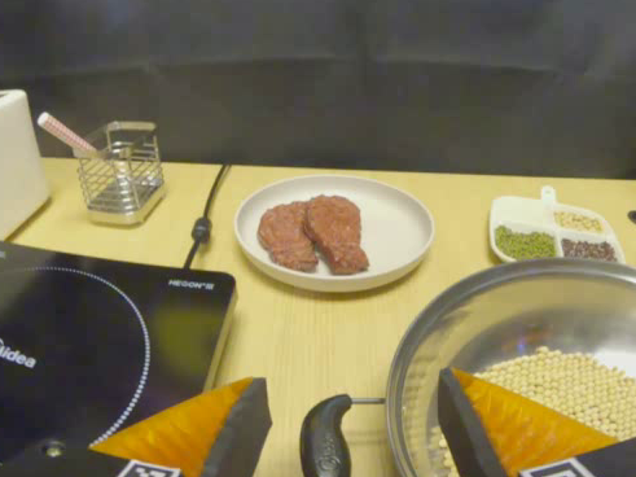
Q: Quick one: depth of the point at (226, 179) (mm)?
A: 602 mm from the camera.
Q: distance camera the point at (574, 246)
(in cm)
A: Around 41.3 cm.
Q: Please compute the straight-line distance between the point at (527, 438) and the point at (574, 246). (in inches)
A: Close to 15.6 in.
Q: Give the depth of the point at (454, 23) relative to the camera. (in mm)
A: Close to 506 mm.
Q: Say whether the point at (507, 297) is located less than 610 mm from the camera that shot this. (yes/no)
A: yes
